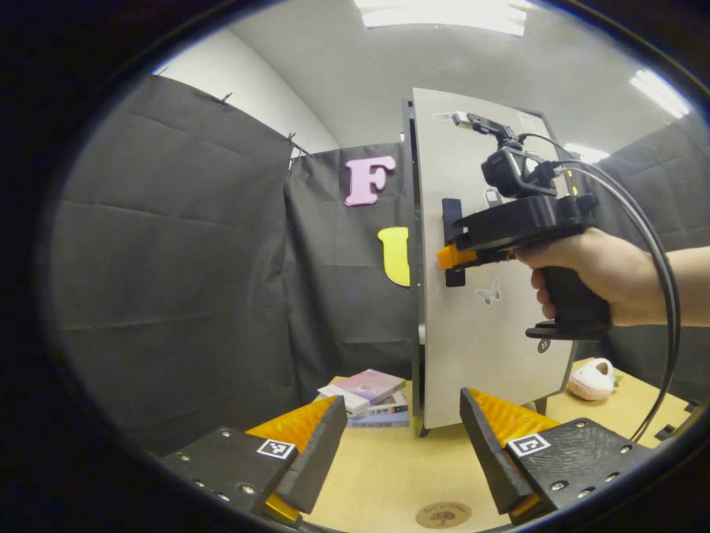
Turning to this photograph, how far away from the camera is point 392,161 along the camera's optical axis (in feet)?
3.882

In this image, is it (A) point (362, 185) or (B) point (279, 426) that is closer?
(B) point (279, 426)

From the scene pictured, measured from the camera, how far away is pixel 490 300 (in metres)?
0.356

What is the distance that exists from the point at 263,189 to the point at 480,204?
1.070m

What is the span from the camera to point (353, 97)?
1.976 m

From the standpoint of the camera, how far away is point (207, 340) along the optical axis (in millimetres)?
763

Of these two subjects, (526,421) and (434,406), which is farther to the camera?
(434,406)

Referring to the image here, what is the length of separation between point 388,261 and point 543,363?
81.8cm

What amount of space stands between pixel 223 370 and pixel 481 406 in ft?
3.318

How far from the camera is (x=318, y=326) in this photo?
1.113 m

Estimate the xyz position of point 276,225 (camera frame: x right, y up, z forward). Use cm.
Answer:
(-41.3, 23.8, 116.6)

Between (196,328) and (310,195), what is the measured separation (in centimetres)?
94.4

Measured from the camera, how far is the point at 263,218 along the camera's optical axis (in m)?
1.093

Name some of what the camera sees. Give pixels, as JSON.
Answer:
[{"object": "round brown coaster", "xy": [443, 514]}, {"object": "table", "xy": [387, 474]}]

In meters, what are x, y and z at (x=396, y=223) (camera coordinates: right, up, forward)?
(0.200, 0.241, 1.122)

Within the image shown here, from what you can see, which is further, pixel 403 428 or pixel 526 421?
pixel 403 428

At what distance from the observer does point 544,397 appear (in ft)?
1.159

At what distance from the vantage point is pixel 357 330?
3.511 ft
